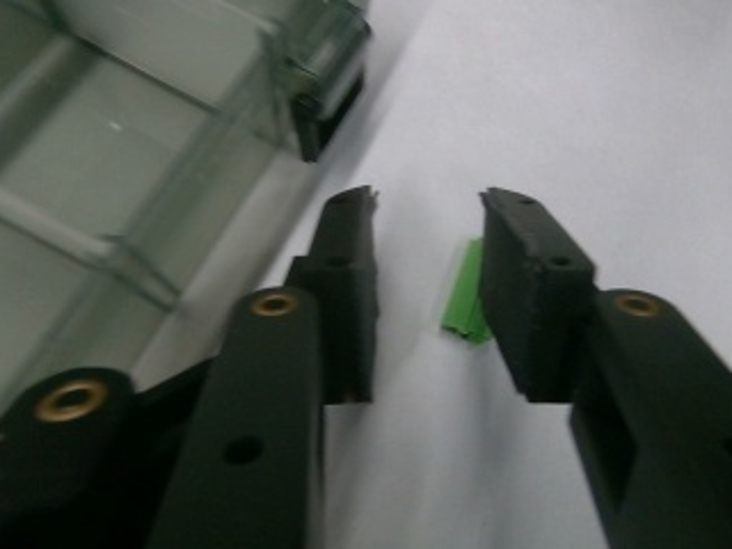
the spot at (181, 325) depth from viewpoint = 0.12 m
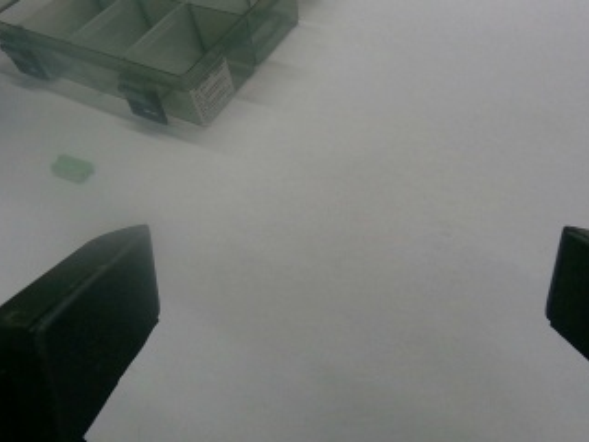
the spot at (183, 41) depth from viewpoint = 0.27 m
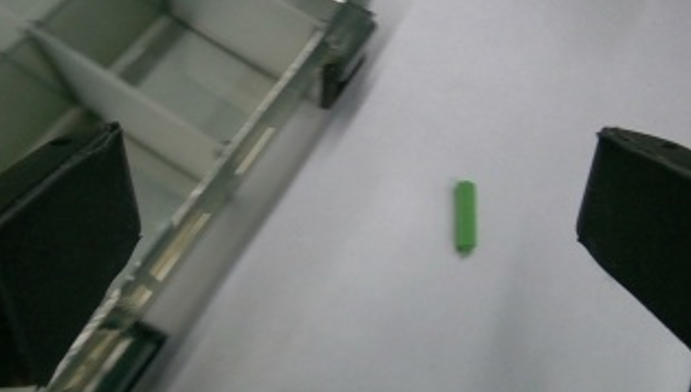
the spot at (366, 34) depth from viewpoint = 0.16 m
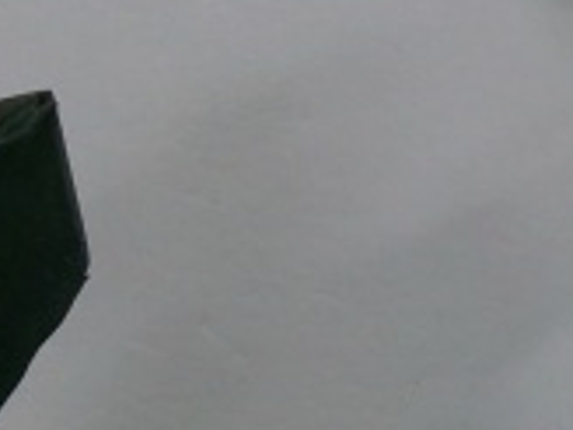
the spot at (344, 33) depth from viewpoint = 0.25 m
